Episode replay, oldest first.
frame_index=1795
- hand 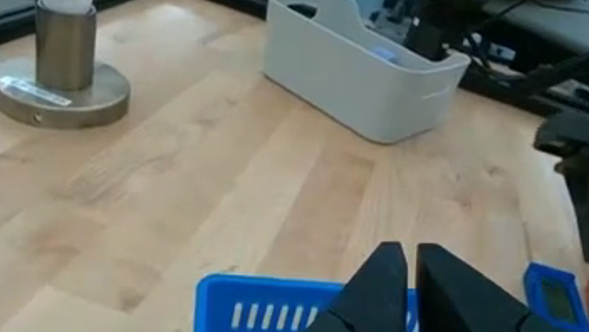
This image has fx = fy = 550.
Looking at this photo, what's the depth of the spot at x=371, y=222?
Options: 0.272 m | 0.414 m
0.414 m
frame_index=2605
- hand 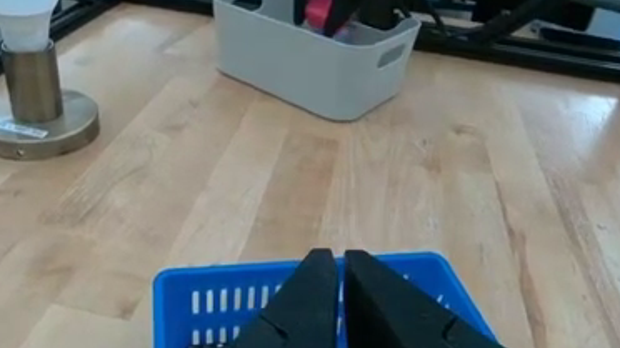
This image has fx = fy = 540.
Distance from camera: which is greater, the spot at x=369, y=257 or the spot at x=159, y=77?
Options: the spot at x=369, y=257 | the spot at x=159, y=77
the spot at x=159, y=77
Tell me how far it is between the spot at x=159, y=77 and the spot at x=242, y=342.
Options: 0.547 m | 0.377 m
0.547 m
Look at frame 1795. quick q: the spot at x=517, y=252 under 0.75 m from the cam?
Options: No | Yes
Yes
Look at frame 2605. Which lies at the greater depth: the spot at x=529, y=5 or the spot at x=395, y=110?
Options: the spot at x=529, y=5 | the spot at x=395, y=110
the spot at x=529, y=5
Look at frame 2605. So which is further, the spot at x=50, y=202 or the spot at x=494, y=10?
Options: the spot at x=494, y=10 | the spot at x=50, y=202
the spot at x=494, y=10
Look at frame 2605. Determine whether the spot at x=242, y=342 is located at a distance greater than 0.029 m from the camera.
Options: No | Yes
Yes
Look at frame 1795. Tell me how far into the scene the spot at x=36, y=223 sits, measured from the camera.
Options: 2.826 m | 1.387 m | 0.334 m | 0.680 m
0.334 m
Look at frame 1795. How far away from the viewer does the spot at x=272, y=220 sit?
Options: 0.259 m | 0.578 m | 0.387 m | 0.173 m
0.387 m
